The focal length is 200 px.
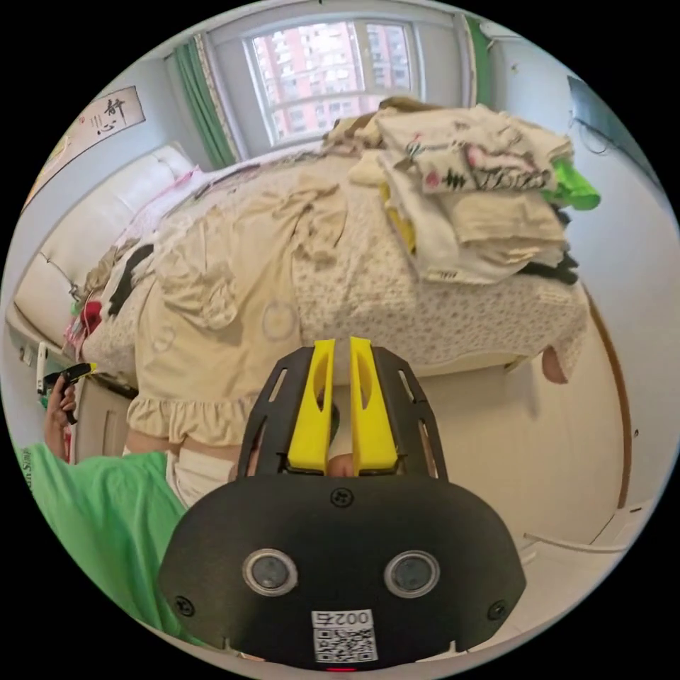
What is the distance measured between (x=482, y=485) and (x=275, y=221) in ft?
4.46

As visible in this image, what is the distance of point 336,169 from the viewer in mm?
737

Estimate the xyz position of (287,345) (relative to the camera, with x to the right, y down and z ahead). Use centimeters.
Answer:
(-11.0, 0.0, 39.2)

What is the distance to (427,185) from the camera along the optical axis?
240 millimetres

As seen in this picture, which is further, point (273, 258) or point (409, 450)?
point (273, 258)

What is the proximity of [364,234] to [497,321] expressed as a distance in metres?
0.38

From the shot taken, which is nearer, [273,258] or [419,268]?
[419,268]

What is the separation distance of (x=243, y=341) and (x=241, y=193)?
94.1cm

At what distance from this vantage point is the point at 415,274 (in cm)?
35.7

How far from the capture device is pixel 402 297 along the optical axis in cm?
36.0

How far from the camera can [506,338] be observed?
0.45 m

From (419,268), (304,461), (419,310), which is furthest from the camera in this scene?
(419,310)

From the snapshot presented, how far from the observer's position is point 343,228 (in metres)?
0.44

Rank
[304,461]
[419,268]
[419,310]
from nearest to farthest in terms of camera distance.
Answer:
[304,461] → [419,268] → [419,310]

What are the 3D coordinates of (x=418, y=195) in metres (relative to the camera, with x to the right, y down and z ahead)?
(0.131, -0.259, 0.274)

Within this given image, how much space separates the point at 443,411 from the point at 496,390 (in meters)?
0.33

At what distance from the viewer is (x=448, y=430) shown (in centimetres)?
82.2

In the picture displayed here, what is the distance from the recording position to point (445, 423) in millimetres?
838

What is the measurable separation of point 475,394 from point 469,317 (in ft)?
2.31

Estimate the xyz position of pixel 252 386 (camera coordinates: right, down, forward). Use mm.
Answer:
(-180, 82, 370)

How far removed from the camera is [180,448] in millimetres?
286

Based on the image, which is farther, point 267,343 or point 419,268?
point 267,343

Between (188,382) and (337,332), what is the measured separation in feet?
1.14
